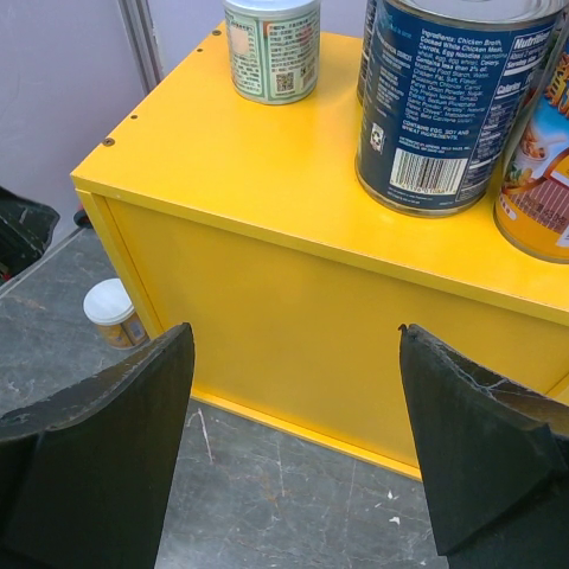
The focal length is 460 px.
> Starting at the middle of the photo, does the path to the blue-labelled tin at <452, 64> head away from or towards the left border?
[1] towards [2] away from
2
> Trimming one side off the image so that the blue-labelled tin at <452, 64> is cut out, which side goes, the left or right?
[1] right [2] left
1
